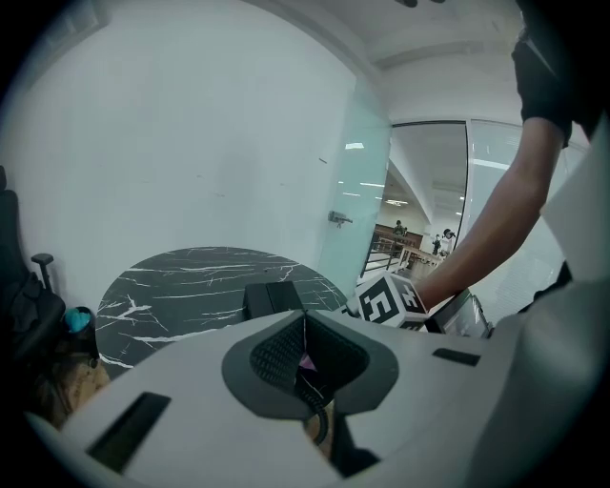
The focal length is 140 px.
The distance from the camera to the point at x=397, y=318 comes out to thirteen centimetres.
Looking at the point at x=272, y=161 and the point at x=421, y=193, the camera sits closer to the point at x=272, y=161.
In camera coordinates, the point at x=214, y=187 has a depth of sixty-five centimetres.
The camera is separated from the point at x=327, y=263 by one hundred twenty-eight centimetres.
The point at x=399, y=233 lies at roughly three hundred sixty centimetres from the camera.
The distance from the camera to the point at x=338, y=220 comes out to one hundred six centimetres.
